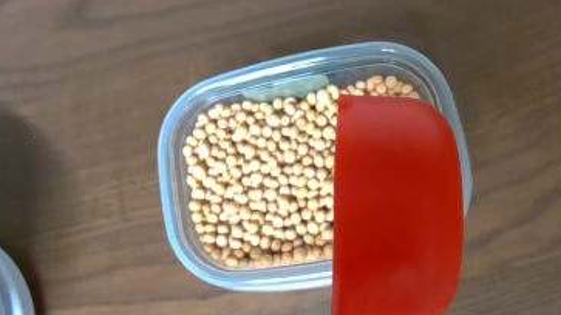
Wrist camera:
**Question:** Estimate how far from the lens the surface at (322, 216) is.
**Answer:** 10.7 inches.

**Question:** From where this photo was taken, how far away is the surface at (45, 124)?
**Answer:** 15.3 inches.

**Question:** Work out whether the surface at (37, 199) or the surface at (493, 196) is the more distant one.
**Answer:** The surface at (37, 199).

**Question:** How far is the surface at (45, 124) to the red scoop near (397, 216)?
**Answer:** 13.9 inches.

